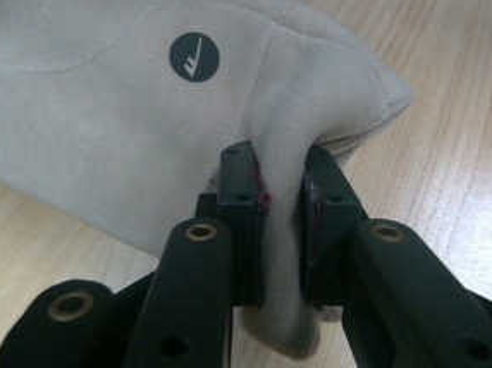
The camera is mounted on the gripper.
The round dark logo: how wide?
0.017 m wide.
